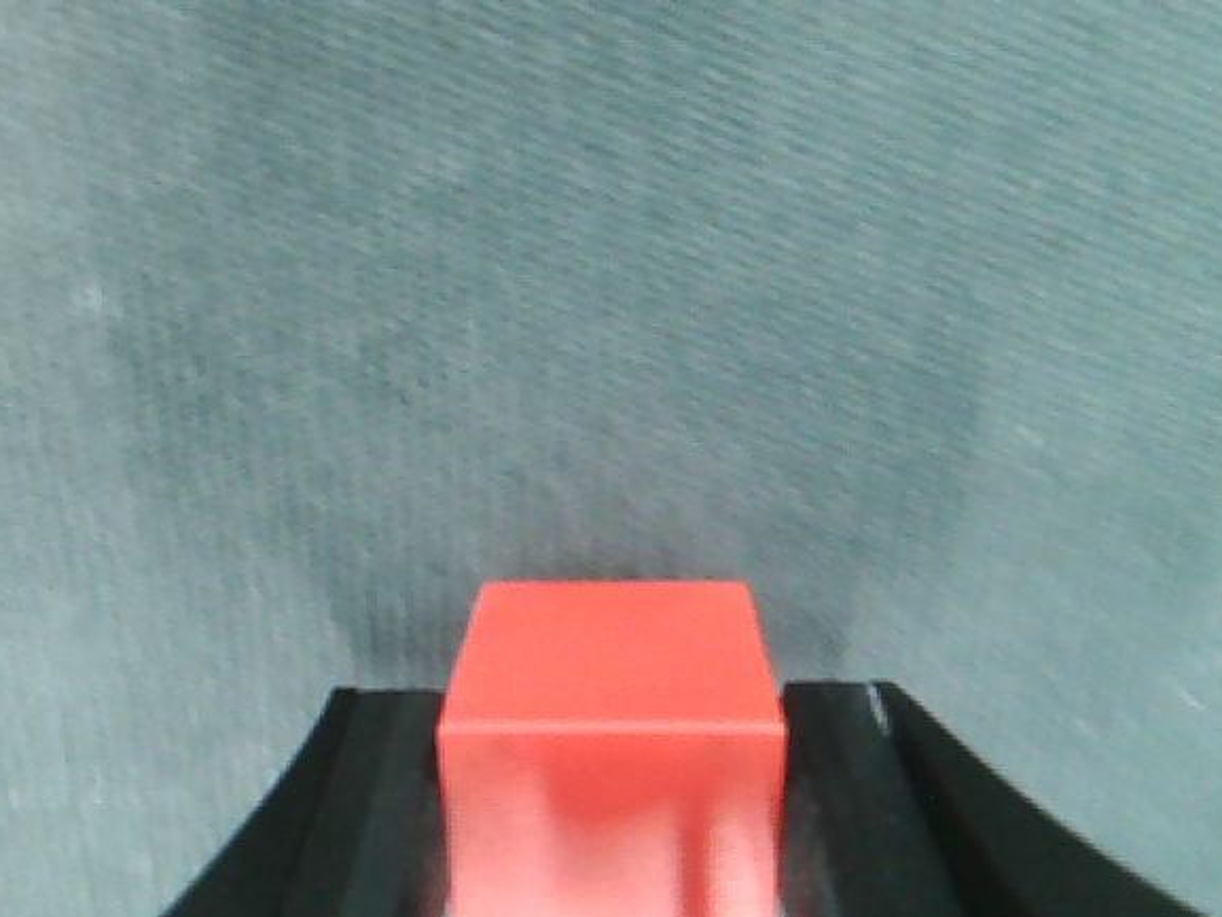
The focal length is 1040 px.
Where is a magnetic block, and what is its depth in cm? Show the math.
Position in the image: (613, 725)
Endpoints: (443, 790), (780, 790)
Size in the image = 780 - 443 = 337 px
Real size ~ 3.3 cm
Distance from the camera = focal length * real size / size in the image = 1040 * 3.3 / 337 = 10.2 cm
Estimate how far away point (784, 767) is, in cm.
10.4
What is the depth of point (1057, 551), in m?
0.130
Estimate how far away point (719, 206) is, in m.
0.116
